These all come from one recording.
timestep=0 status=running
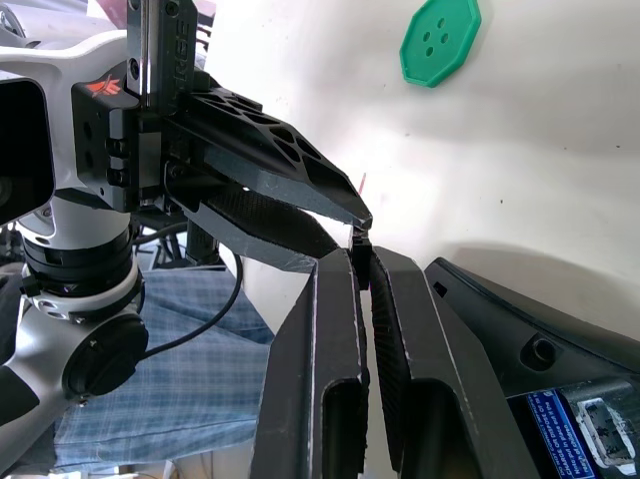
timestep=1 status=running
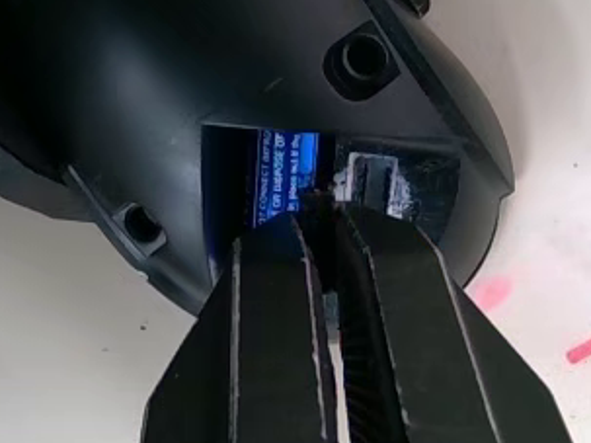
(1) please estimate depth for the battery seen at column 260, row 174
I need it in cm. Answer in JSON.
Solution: {"estimate_cm": 11.0}
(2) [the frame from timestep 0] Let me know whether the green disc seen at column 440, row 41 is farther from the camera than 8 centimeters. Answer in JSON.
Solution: {"estimate": true}
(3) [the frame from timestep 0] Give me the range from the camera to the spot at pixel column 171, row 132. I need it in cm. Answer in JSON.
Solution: {"estimate_cm": 12.6}
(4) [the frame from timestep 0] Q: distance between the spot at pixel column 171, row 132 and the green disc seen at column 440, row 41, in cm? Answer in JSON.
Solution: {"estimate_cm": 13.4}
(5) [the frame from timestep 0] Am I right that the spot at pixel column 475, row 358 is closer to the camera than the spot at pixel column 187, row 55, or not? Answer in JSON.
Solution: {"estimate": true}
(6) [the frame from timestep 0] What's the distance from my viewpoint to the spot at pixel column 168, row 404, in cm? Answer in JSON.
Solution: {"estimate_cm": 69.8}
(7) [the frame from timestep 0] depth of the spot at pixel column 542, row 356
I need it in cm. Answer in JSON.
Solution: {"estimate_cm": 10.9}
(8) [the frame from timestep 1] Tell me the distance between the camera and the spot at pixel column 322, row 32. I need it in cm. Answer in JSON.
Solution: {"estimate_cm": 9.9}
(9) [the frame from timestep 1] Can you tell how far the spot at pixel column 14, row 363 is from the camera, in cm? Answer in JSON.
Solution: {"estimate_cm": 15.6}
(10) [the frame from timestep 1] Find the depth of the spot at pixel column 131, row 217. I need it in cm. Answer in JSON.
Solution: {"estimate_cm": 11.5}
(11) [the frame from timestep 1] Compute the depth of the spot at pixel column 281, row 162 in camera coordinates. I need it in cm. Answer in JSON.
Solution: {"estimate_cm": 10.9}
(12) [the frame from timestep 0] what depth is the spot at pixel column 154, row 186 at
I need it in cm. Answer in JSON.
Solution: {"estimate_cm": 13.4}
